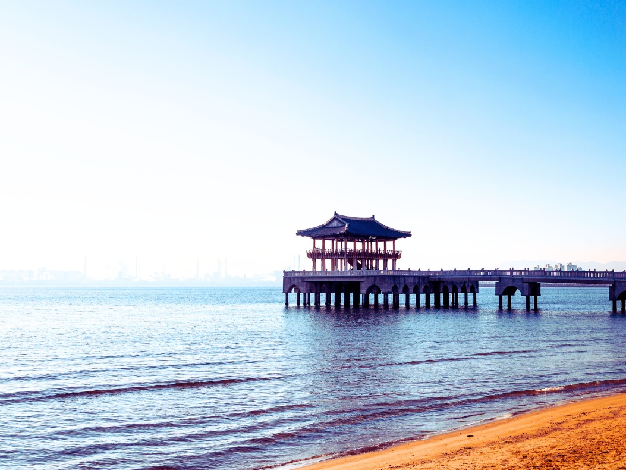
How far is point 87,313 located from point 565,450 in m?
73.5

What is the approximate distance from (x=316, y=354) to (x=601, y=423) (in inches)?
743

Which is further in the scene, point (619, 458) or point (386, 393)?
point (386, 393)

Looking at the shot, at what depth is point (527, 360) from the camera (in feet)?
95.9

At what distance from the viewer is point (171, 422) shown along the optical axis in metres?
17.5

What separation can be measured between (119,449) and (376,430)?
635 centimetres

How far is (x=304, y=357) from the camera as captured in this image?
31.3 meters

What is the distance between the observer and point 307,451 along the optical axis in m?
14.5

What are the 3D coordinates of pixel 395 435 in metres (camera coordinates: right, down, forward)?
(2.04, 4.98, 15.83)

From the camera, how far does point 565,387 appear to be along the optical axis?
22.2 metres

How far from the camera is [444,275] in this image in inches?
2850

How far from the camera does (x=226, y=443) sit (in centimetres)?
1525

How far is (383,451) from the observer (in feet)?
46.1

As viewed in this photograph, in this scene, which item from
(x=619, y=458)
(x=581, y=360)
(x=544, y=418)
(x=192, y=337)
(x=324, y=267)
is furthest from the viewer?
(x=324, y=267)

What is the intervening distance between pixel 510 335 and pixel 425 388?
70.3 ft

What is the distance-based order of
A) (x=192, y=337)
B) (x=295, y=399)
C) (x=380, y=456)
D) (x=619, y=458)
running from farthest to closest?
(x=192, y=337) → (x=295, y=399) → (x=380, y=456) → (x=619, y=458)

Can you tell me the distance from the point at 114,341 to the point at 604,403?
3052cm

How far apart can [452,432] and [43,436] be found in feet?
33.6

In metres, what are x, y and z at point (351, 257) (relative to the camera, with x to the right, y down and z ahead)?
(4.53, 2.74, 75.84)

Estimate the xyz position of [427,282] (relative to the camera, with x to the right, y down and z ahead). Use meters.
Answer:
(13.02, 5.45, 72.32)

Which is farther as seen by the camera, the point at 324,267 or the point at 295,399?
the point at 324,267

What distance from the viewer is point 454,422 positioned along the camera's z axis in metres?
17.0

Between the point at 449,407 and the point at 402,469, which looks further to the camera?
the point at 449,407
